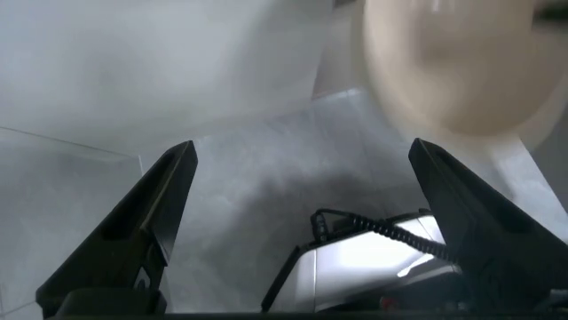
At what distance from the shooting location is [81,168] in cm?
49.7

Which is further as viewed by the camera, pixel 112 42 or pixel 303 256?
pixel 303 256

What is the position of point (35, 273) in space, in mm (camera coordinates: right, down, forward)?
(-315, 140, 366)

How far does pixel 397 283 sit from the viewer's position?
476 mm

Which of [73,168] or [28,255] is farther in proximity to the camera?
[73,168]

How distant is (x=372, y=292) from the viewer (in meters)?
0.475

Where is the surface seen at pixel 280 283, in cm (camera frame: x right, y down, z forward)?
(-0.4, 20.1, 48.7)

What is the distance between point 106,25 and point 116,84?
0.100 meters

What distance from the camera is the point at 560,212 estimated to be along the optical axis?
695 millimetres

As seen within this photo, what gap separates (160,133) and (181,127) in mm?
41

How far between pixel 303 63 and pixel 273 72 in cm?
4.3

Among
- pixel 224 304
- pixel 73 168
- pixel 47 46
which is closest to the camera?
pixel 47 46

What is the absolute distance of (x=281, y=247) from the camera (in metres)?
0.698

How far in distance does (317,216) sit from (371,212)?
0.823 ft

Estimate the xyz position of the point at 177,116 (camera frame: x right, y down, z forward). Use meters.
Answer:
(-0.162, -0.073, 0.446)

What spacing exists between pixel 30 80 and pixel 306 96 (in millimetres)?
394

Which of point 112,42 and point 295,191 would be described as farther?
point 295,191

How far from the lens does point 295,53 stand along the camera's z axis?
35.9cm

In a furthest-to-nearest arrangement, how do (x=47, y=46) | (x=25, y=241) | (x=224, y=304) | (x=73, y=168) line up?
(x=224, y=304), (x=73, y=168), (x=25, y=241), (x=47, y=46)

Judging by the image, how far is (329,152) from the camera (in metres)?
0.714

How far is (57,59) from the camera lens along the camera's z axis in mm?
240

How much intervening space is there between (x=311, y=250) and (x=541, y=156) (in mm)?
500

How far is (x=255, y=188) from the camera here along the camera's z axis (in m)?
0.707
